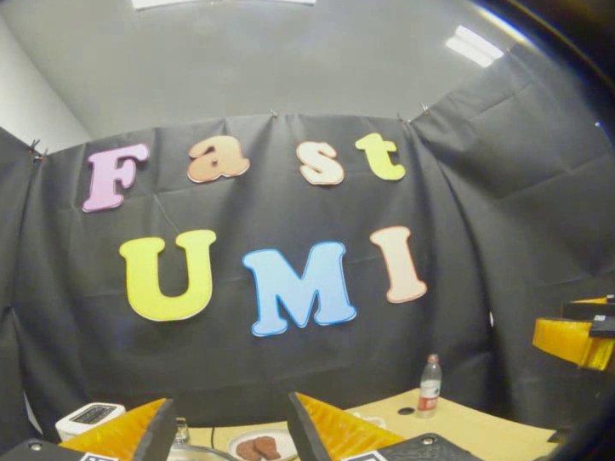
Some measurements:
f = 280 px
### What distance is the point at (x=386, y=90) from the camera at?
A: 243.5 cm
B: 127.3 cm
A: 243.5 cm

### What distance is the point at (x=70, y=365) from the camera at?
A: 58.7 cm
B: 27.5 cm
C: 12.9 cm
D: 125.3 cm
A: 58.7 cm

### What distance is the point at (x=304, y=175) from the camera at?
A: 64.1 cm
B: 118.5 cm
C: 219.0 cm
B: 118.5 cm

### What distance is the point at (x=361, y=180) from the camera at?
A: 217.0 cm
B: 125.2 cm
B: 125.2 cm

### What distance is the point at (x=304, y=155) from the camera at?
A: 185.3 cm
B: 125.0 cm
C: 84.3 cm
B: 125.0 cm

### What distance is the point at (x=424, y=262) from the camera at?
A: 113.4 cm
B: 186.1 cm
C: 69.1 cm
A: 113.4 cm

